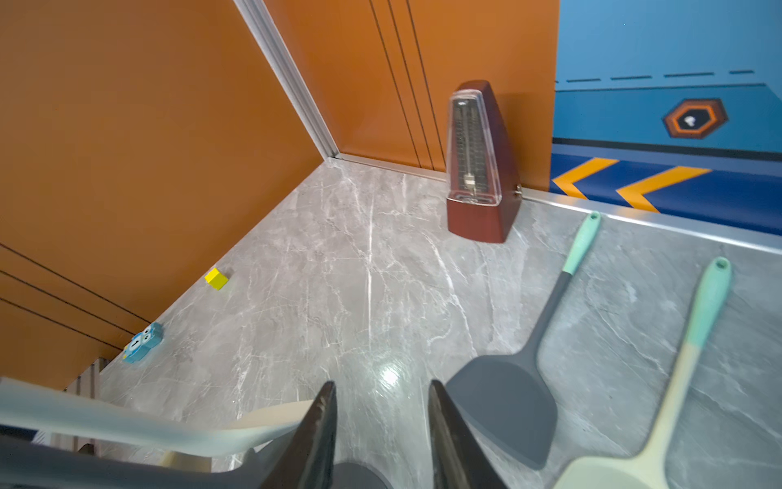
Looking at this frame, how far are the fingertips from the cream utensil at (x=634, y=461)?
Answer: 27.4 centimetres
How far is the grey utensil at (x=504, y=406) displaced sideways from the gripper fingers?
Answer: Right by 11.6 centimetres
Tool frame: the grey utensil at (x=504, y=406)'s up/down offset from the tool axis?
Answer: Down by 16.5 centimetres
what is distance of the grey utensil at (x=504, y=406) to the camera
Answer: 26.4 centimetres
